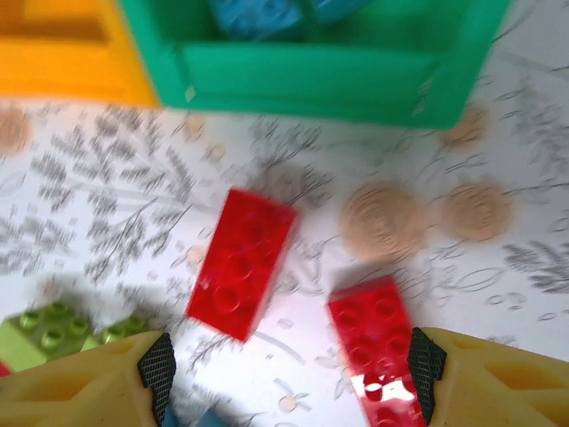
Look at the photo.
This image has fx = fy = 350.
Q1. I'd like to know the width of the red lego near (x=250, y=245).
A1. Approx. 3.2 cm

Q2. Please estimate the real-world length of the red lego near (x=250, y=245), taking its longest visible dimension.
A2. Approx. 6.3 cm

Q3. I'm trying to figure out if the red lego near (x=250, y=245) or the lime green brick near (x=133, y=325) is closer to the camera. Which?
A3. The red lego

